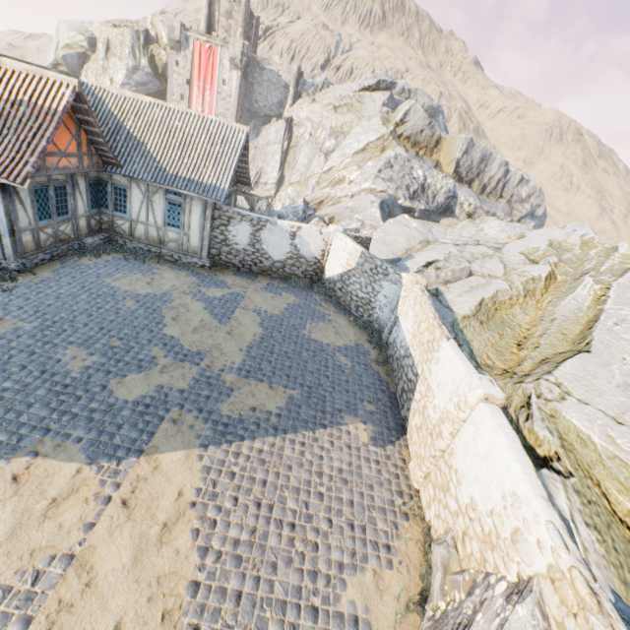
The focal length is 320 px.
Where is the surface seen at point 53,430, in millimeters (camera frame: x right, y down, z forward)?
(-5561, 2461, 6703)

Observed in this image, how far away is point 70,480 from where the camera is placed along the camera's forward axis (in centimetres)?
596

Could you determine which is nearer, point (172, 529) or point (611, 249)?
point (172, 529)

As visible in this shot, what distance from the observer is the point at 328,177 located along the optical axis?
110 feet

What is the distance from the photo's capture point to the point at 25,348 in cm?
838

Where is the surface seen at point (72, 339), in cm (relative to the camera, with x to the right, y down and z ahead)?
(-704, 70, 913)

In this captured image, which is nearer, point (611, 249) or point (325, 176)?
point (611, 249)

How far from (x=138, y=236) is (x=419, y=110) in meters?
29.2

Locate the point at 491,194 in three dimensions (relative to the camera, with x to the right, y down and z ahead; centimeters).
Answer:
(1794, -1224, 3198)

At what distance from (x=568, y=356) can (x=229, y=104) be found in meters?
46.3

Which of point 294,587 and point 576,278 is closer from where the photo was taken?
point 294,587

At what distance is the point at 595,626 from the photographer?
137 inches

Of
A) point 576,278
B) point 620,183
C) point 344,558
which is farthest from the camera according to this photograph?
point 620,183

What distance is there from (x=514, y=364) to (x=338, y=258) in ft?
29.8

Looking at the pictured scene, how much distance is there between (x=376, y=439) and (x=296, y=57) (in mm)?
84513

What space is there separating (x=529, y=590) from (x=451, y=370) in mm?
4281

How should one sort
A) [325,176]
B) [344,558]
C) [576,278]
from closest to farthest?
[344,558]
[576,278]
[325,176]

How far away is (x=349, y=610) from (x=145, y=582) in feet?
11.2

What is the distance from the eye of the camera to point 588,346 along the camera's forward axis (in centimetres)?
931

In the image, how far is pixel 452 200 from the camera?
2803 centimetres

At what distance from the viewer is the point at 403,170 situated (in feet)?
82.7

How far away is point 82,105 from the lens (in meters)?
10.8

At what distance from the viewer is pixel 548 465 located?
677 centimetres
